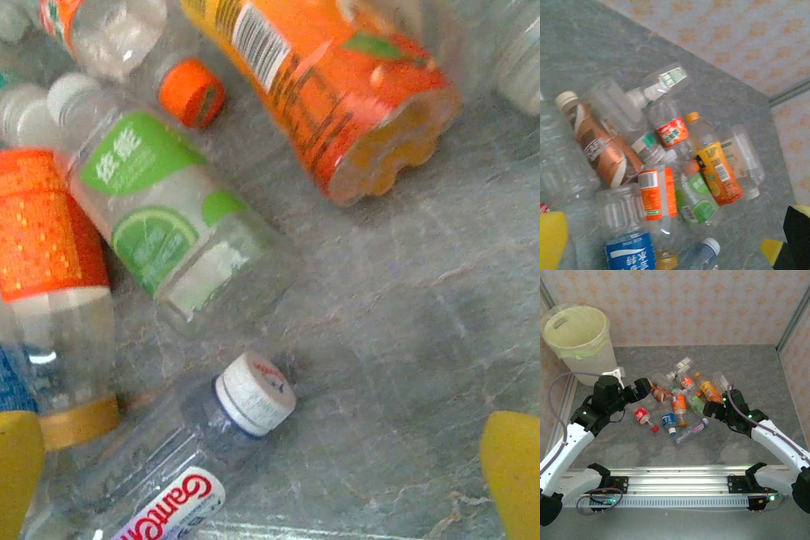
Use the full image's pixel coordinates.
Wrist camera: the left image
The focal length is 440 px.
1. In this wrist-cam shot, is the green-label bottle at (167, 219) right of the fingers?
no
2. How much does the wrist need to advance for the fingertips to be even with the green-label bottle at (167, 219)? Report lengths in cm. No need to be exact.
10
